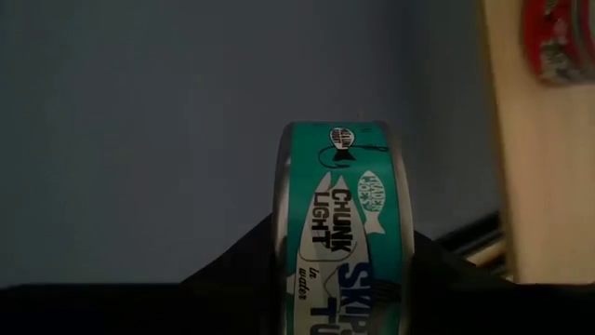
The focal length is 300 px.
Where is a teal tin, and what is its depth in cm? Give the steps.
Position in the image: (341, 208)
Opposite edges: (273, 228), (412, 228)
Apparent size = 412 - 273 = 139 px
Physical size ~ 3.4 cm
Distance from the camera = focal length * physical size / apparent size = 300 * 3.4 / 139 = 7.3 cm
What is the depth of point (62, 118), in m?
0.24
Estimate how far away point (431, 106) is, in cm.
36.5
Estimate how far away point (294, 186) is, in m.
0.08
